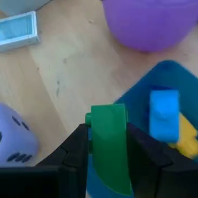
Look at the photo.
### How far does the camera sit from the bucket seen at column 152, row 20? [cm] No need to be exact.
I'd say 22 cm.

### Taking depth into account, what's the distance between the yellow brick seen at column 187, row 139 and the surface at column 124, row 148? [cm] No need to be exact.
Estimated: 16 cm.

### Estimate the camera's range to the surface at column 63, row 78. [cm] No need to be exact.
Looks like 30 cm.

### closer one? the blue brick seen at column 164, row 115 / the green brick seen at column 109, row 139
The green brick, it seems.

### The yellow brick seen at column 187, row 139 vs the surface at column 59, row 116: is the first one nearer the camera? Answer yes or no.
Yes.

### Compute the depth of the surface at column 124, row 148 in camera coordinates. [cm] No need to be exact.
Maybe 10 cm.

